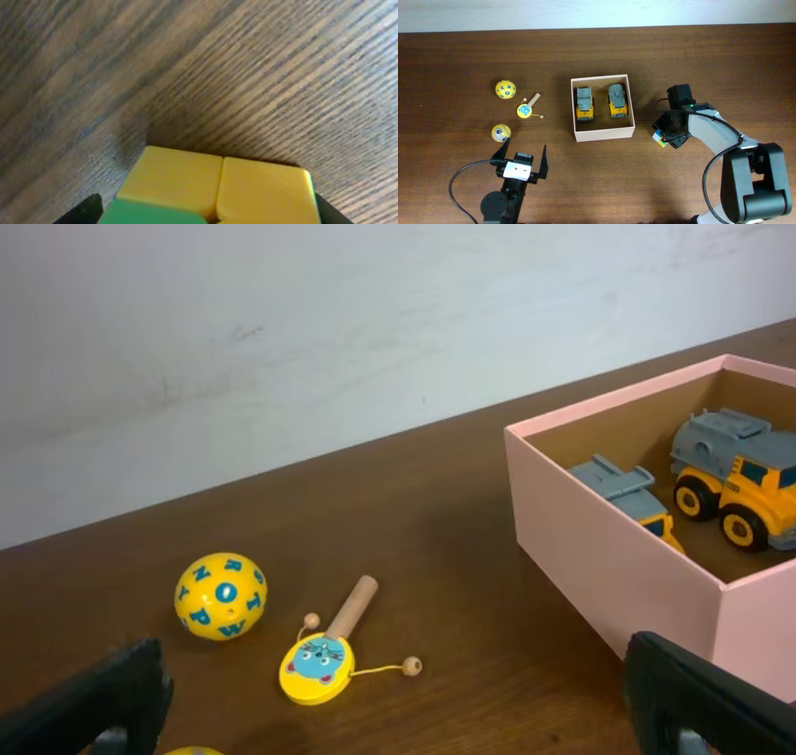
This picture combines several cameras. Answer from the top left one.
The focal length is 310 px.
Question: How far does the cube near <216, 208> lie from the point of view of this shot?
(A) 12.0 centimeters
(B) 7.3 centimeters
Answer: B

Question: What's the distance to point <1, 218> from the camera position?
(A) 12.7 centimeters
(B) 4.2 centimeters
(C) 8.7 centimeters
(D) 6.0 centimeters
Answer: A

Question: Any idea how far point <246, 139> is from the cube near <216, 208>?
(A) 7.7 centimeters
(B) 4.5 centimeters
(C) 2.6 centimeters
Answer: C

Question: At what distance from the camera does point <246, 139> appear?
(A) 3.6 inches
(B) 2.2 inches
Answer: A

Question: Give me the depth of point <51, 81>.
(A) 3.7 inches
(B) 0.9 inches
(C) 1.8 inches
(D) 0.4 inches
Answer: A

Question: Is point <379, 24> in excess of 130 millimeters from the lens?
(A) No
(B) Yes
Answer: A

